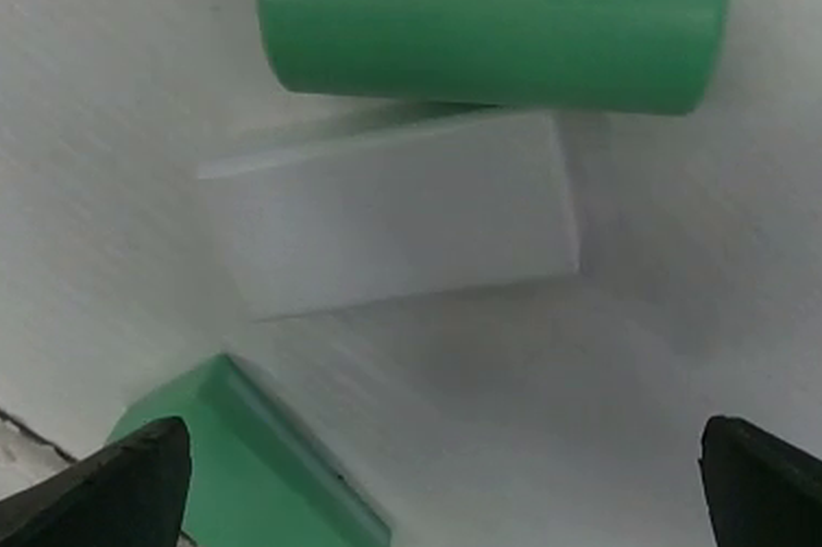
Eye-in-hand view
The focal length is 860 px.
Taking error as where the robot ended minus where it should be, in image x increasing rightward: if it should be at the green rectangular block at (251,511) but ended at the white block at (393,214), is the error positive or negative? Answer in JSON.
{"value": "positive"}

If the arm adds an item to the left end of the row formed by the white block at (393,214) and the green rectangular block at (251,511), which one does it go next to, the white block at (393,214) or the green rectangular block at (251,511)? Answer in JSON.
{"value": "the green rectangular block"}

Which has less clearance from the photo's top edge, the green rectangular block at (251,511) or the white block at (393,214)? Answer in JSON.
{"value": "the white block"}

